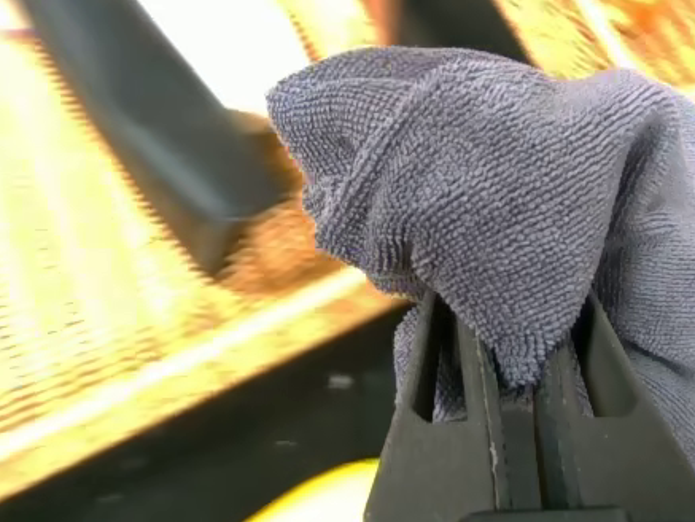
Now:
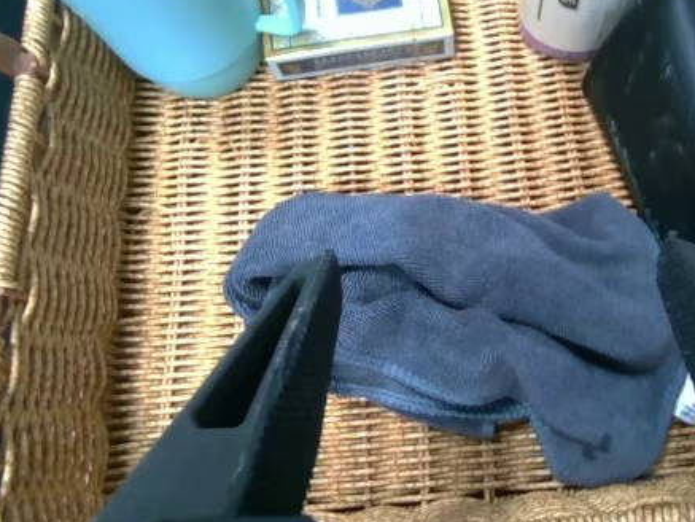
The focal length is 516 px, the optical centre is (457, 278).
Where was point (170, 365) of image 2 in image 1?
out of view
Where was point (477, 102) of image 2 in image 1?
out of view
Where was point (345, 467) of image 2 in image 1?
out of view
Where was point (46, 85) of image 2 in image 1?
out of view
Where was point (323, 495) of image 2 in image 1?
out of view
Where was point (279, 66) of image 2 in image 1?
out of view
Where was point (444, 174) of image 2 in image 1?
out of view
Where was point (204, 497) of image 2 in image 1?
on the gripper
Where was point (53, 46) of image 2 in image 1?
out of view
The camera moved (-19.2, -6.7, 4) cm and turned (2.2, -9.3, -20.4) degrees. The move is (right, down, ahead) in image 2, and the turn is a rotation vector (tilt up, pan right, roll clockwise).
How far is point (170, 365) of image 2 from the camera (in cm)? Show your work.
Match in image 1: out of view, so can't triangulate
Depth by eye ~ 23.8 cm
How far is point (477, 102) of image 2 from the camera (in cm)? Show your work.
Match in image 1: out of view, so can't triangulate
Depth by eye ~ 27.3 cm
